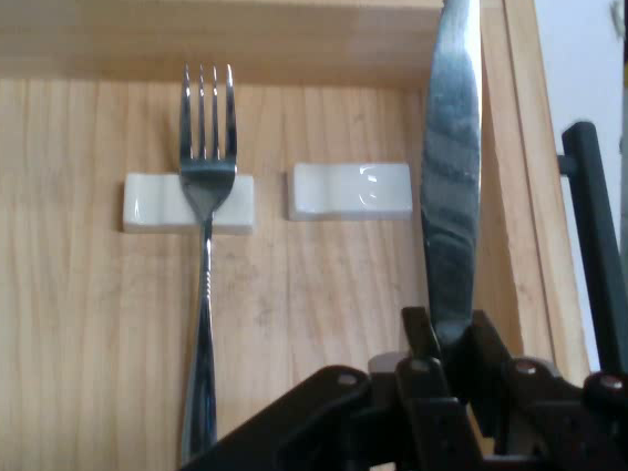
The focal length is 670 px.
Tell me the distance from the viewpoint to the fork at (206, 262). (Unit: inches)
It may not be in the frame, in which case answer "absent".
15.5 in
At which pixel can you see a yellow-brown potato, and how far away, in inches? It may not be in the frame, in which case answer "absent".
absent
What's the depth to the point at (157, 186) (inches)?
15.9 in
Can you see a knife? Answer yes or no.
yes
